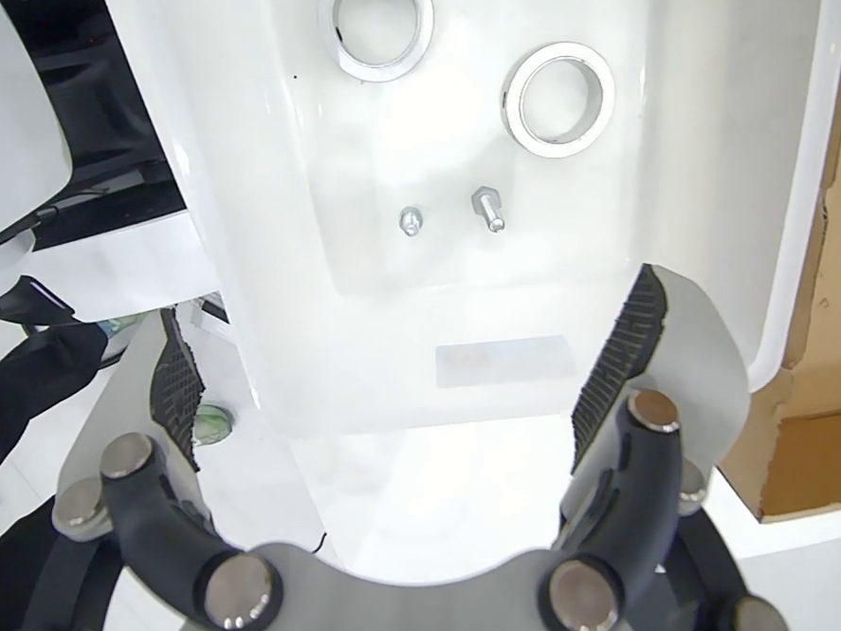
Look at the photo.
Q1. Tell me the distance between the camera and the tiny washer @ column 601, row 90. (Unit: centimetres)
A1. Roughly 20.3cm

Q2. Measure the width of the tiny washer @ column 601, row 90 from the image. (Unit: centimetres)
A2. Roughly 5.1cm

